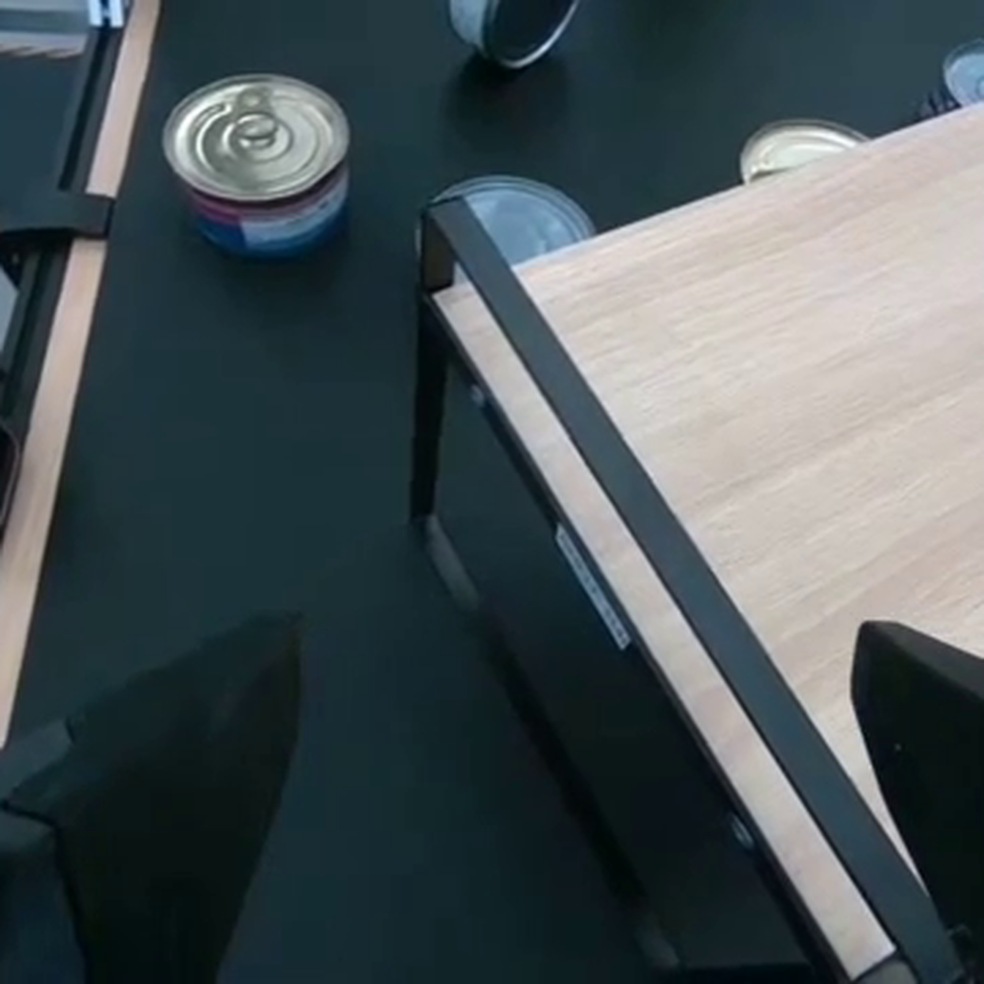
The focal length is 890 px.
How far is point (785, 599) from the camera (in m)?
0.22
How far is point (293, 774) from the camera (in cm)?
33.3
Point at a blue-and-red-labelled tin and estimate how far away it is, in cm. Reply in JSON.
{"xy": [255, 127], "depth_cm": 42.8}
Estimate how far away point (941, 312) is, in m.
0.27
